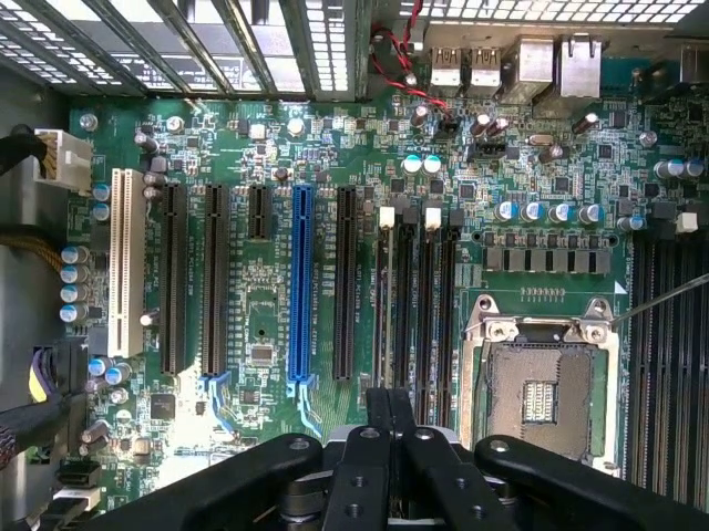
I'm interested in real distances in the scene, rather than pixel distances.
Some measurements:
How far is it from pixel x=463, y=396 over to pixel x=44, y=126?
Answer: about 0.235 m
Compute the depth of pixel x=248, y=44 in camera coordinates.
Answer: about 0.159 m
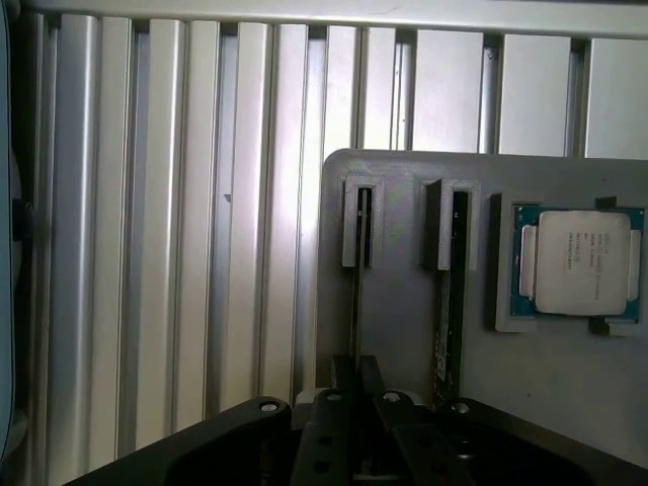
How far is it from pixel x=98, y=278 over to pixel x=616, y=149?
Answer: about 0.243 m
Compute the depth of pixel x=616, y=149 in camera coordinates.
Answer: about 0.179 m
